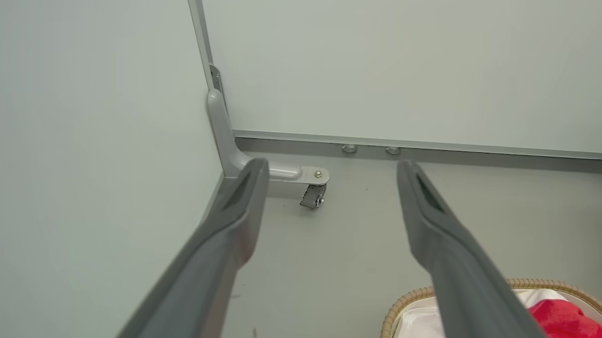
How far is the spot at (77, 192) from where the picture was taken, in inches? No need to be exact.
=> Approximately 11 in
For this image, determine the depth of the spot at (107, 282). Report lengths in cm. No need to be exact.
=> Approximately 33 cm
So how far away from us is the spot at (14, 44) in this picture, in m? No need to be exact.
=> Approximately 0.21 m
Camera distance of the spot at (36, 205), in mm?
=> Approximately 240 mm
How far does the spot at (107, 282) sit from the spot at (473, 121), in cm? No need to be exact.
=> Approximately 68 cm
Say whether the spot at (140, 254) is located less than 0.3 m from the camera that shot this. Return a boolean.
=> False
